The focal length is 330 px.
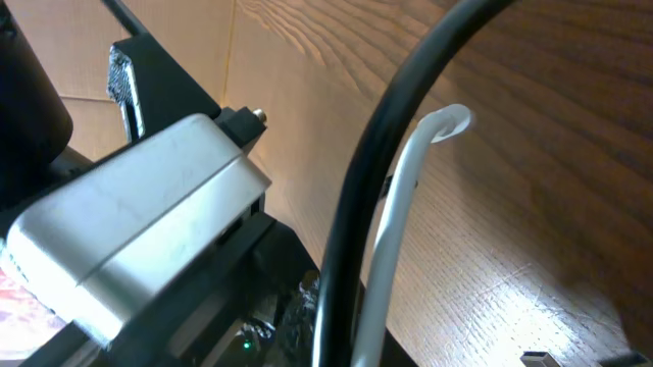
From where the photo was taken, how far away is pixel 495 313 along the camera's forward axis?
0.17 meters

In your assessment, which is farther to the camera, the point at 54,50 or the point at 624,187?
the point at 54,50

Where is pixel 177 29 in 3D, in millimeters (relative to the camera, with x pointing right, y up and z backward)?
(-332, 347, -745)

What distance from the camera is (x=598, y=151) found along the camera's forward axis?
5.13 inches

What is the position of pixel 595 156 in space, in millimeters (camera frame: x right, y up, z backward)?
(109, 10, -131)

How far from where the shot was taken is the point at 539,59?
151 millimetres

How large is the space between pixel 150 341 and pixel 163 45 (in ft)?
2.68

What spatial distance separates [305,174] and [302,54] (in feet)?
0.48

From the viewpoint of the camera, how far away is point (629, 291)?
0.399 feet

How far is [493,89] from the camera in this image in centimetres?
17.2

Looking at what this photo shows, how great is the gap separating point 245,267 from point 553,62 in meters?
0.16

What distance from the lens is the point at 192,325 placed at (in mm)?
100

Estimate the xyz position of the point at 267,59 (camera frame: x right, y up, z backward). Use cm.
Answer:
(-8.9, 19.7, -53.1)

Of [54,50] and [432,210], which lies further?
[54,50]

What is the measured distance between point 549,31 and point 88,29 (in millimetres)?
840

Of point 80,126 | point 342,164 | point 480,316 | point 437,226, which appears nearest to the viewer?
point 480,316

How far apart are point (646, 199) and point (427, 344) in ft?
0.48

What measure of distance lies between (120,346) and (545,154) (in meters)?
0.18

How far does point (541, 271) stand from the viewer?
0.15m

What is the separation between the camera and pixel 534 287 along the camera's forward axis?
152mm

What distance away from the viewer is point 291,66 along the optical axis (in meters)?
0.44

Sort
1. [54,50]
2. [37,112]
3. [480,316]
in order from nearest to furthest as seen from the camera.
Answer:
[37,112], [480,316], [54,50]

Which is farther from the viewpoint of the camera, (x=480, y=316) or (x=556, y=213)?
(x=480, y=316)
